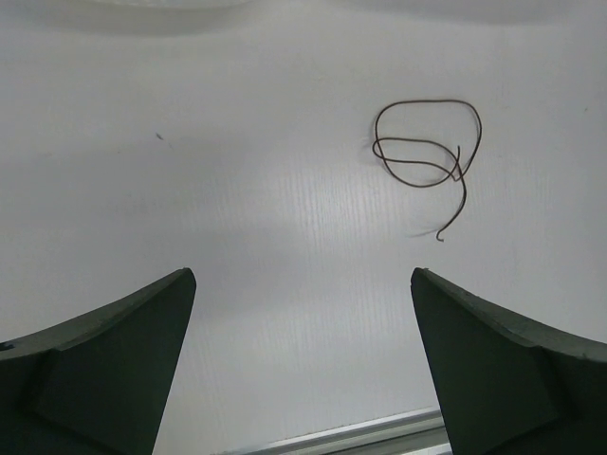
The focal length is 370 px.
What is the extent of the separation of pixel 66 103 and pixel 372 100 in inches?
9.31

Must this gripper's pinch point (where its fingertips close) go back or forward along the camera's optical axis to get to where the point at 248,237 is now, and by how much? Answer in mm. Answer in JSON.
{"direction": "forward", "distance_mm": 155}

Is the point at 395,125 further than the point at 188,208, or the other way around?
the point at 395,125

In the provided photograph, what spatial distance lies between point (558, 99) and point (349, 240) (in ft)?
0.771

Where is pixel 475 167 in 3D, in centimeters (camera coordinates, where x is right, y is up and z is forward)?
(15.2, 5.9, 33.2)

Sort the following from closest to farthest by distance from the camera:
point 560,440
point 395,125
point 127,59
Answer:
point 560,440
point 127,59
point 395,125

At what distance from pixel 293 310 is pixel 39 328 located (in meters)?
0.199

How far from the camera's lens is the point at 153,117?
0.284 meters

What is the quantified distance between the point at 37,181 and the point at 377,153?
0.266m

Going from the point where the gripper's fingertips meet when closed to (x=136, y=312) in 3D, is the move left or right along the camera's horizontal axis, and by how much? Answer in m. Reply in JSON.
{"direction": "left", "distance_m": 0.044}

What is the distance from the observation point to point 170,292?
12.3cm

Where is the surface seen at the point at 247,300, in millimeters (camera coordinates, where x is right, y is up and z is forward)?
(-49, -56, 310)

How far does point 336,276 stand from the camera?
1.051 feet

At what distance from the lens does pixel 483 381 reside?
90mm

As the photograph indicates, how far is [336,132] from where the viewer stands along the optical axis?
308mm

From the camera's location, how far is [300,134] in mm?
303

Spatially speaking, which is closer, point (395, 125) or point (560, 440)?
point (560, 440)

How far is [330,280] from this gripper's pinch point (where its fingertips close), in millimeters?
173

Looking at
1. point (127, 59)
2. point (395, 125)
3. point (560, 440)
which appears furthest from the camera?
point (395, 125)

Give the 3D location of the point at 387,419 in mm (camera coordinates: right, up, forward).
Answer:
(76, -173, 343)

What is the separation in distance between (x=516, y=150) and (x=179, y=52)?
0.300 metres

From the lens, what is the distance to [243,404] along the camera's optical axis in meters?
0.318

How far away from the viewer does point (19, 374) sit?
0.060 meters

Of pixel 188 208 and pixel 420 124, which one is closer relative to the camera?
pixel 188 208

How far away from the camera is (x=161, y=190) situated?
290 mm

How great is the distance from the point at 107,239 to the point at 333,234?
7.07 inches

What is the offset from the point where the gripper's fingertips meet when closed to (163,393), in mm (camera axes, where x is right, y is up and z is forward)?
(-44, -35, -31)
